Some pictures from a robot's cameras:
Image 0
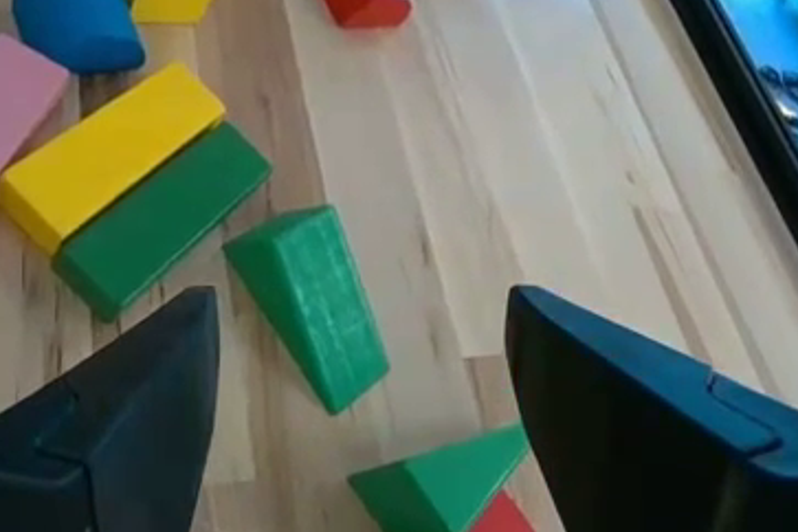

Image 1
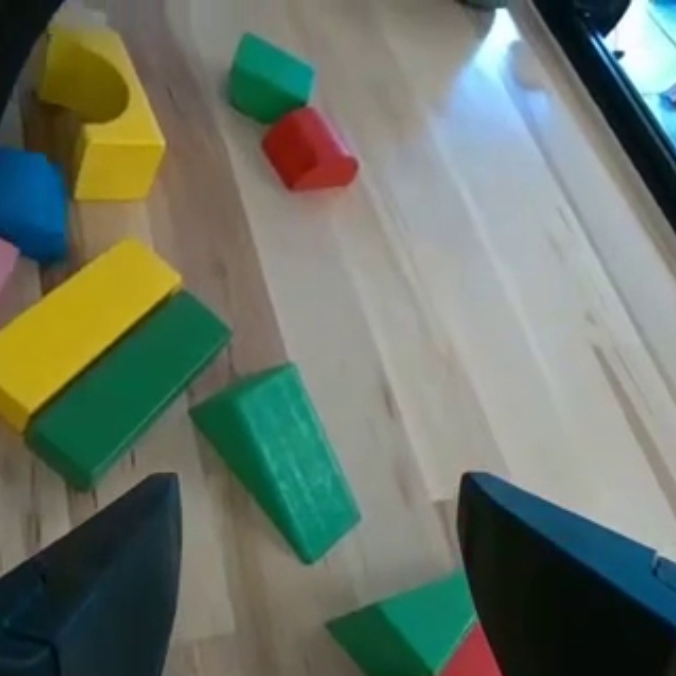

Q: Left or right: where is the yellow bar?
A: Left.
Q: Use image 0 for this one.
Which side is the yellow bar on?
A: Left.
